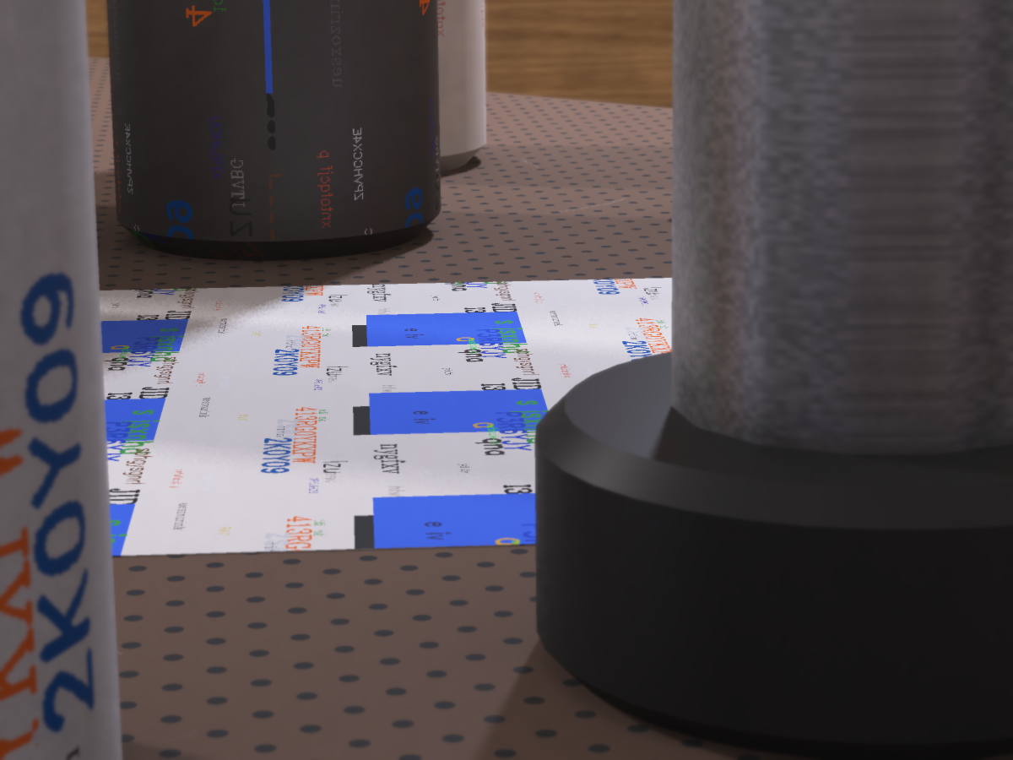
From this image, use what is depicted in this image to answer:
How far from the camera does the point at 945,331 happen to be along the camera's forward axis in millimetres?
314

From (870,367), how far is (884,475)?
15 millimetres

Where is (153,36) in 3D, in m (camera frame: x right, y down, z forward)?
(-0.087, -0.084, 0.624)

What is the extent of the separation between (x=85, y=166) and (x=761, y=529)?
91 millimetres

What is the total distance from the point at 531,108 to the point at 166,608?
55.9 cm

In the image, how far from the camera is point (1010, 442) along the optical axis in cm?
32.2

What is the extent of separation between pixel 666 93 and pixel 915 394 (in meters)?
2.723

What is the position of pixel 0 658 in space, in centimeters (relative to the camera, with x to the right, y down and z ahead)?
(-5.3, 2.9, 26.5)

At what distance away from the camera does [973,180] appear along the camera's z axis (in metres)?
0.311

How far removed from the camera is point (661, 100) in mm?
3015

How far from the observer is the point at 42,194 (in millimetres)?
264

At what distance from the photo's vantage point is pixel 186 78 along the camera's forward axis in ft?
2.037

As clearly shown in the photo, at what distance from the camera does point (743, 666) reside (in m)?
0.309

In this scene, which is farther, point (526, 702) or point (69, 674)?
point (526, 702)

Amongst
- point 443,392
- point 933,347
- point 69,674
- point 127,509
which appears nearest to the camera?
point 69,674

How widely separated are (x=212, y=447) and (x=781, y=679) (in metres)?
0.176

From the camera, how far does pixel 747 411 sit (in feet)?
1.061

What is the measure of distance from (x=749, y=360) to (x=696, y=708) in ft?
0.146

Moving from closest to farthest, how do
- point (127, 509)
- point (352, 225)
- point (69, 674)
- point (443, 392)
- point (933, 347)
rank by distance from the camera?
1. point (69, 674)
2. point (933, 347)
3. point (127, 509)
4. point (443, 392)
5. point (352, 225)

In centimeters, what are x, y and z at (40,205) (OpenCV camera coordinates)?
(-4.8, -1.8, 26.3)

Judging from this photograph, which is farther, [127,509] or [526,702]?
[127,509]

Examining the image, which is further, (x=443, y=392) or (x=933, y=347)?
(x=443, y=392)

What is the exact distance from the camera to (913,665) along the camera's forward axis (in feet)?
0.997
